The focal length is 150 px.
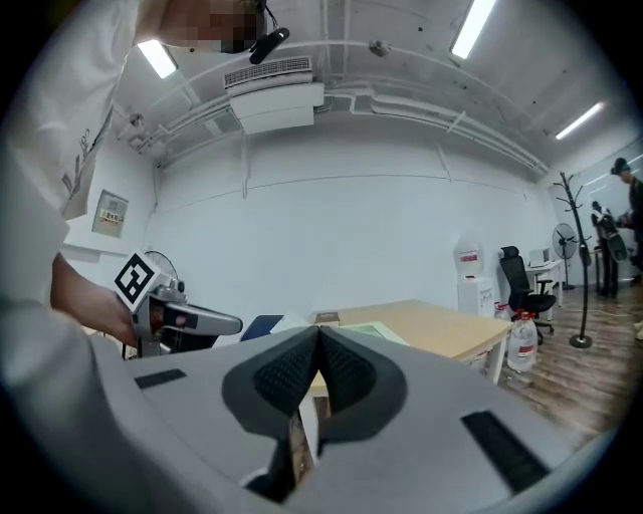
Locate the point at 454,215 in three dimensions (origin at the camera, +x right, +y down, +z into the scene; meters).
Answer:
(1.600, -0.475, 1.477)

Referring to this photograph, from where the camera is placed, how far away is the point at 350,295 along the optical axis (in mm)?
1392

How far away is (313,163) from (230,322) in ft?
6.047

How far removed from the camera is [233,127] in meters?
1.605

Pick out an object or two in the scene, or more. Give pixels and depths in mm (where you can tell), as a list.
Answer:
- box (373, 328): 721 mm
- water bottle (520, 341)

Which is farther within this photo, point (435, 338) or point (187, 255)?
point (187, 255)

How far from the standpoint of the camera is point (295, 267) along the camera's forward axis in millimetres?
1444

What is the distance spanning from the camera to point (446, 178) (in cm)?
155.2

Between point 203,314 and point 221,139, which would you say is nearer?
point 203,314

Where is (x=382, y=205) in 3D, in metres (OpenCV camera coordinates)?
(0.629, -0.522, 1.512)

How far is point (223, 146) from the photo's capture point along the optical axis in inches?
67.36

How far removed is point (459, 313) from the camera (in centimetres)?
70.1

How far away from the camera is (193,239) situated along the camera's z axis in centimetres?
152.1

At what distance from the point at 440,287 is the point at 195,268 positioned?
276.0 centimetres

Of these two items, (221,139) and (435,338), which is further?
(221,139)

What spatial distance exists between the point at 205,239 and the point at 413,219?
236.3 cm

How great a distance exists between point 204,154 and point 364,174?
2358 millimetres

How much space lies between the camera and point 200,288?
1.438 meters
